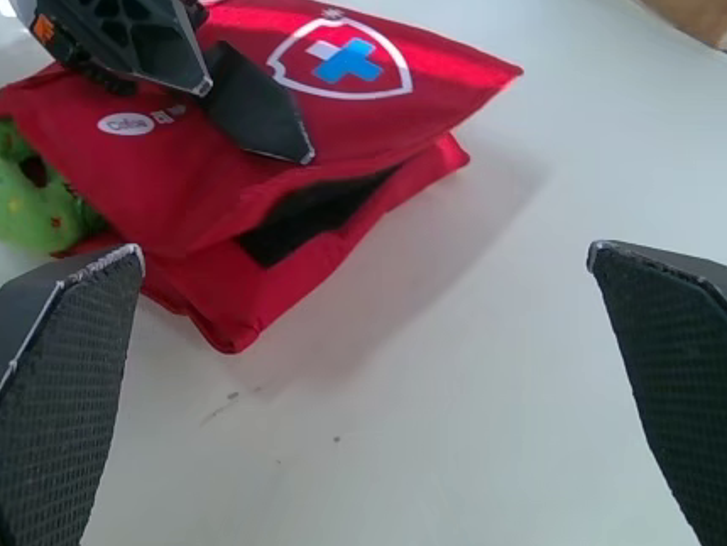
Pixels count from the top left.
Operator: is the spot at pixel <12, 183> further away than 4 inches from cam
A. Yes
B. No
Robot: A
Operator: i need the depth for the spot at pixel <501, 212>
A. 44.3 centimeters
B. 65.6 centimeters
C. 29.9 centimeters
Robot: C
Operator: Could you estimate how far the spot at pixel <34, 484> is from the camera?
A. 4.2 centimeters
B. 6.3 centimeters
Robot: B
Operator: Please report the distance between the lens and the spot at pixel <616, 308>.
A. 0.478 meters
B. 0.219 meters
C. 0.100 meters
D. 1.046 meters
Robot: C
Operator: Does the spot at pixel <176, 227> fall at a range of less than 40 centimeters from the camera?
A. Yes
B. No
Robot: A
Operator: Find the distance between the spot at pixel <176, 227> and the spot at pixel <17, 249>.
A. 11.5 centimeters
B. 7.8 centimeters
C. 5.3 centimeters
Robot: B
